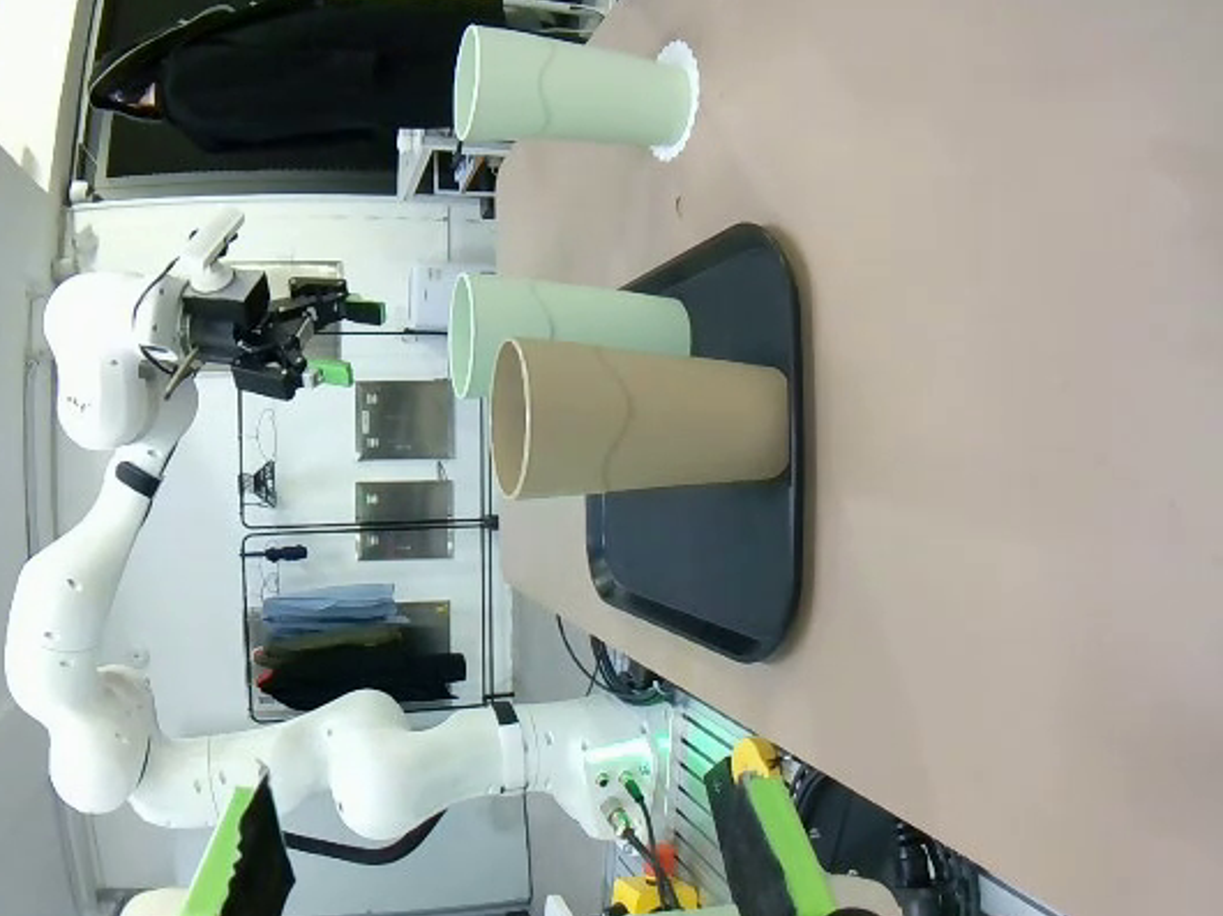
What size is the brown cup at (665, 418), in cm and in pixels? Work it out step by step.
Physical size ≈ 16.7 cm
Edges: (490, 418), (788, 418)
Size in the image = 788 - 490 = 298 px
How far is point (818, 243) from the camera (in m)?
0.406
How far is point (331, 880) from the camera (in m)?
4.893
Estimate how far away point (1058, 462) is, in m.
0.263
